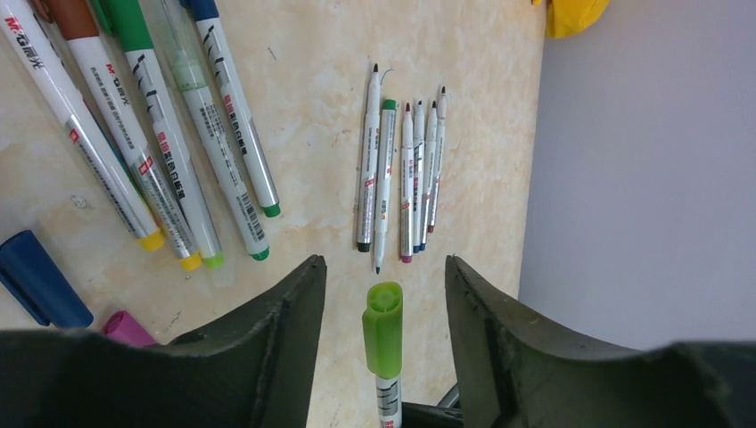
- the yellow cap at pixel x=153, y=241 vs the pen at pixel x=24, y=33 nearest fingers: the yellow cap
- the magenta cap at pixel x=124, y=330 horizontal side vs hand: left
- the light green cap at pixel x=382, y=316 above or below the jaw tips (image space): below
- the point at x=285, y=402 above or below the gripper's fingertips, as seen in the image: below
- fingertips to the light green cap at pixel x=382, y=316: 3 centimeters
